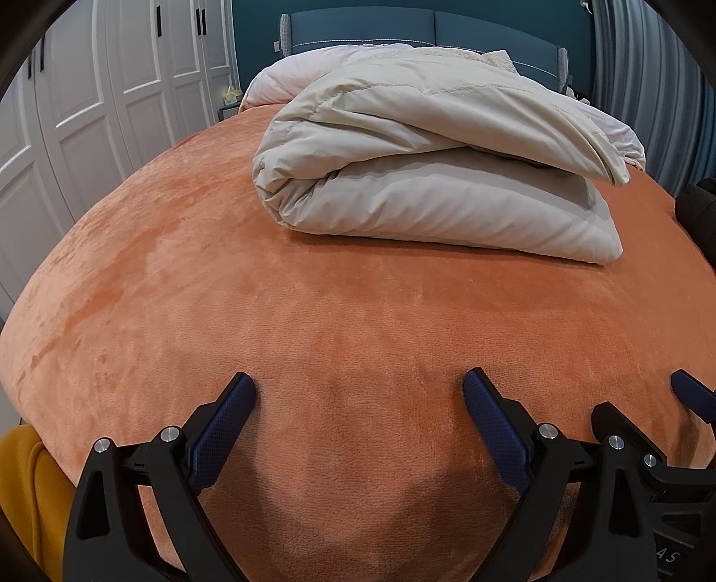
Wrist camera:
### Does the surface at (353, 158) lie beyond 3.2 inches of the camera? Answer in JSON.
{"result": true}

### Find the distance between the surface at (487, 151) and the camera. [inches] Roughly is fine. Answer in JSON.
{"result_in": 5}

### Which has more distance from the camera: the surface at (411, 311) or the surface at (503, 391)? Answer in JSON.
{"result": "surface at (411, 311)"}

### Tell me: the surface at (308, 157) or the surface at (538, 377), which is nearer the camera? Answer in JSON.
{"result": "surface at (538, 377)"}

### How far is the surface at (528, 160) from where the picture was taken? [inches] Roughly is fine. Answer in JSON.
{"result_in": 5}

